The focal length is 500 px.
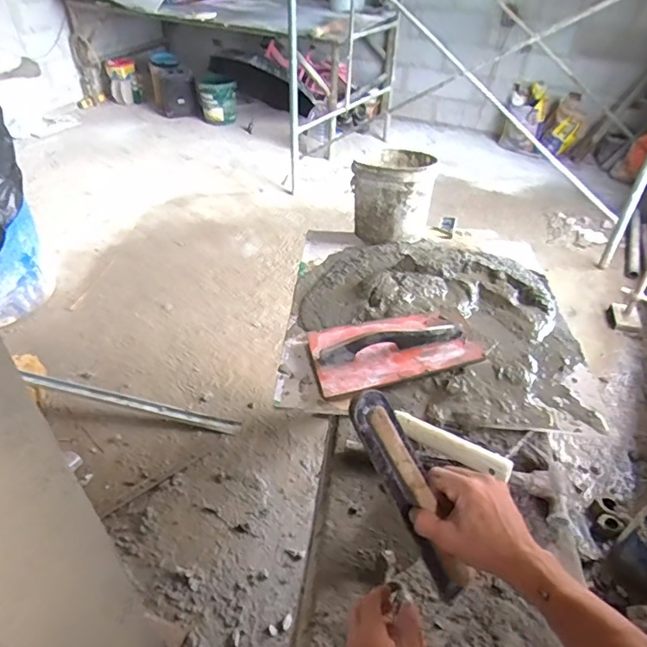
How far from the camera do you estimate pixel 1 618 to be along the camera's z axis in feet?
1.21

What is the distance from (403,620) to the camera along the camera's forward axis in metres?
0.44

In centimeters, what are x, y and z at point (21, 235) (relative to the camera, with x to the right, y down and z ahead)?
(-129.6, -37.5, 213.5)

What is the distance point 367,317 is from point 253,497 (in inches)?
36.19

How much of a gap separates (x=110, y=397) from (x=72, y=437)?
18.9 centimetres

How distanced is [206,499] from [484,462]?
3.744 feet

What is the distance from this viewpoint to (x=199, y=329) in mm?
2227

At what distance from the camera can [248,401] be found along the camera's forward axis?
1.91 m

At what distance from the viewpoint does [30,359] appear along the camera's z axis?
6.163 ft

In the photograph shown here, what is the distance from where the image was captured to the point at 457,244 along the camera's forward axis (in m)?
1.25

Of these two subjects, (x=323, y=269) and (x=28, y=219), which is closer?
(x=323, y=269)

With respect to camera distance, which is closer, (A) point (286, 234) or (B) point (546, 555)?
(B) point (546, 555)

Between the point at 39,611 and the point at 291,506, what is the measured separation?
1.23 meters

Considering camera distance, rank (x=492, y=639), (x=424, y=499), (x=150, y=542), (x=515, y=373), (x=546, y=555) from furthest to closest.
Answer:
(x=150, y=542) > (x=515, y=373) > (x=492, y=639) > (x=424, y=499) > (x=546, y=555)

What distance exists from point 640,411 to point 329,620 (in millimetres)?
1802

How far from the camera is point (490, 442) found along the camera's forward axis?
0.81 meters

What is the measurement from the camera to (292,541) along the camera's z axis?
1.50m

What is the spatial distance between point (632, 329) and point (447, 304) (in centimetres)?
170.4

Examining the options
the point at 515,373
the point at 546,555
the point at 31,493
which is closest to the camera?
the point at 31,493

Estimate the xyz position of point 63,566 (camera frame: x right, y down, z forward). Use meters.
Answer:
(-0.218, 0.203, 0.417)

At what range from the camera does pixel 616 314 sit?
7.720 ft

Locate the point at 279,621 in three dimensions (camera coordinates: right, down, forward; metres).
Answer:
(-0.118, 0.805, 1.345)

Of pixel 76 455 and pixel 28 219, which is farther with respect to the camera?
pixel 28 219
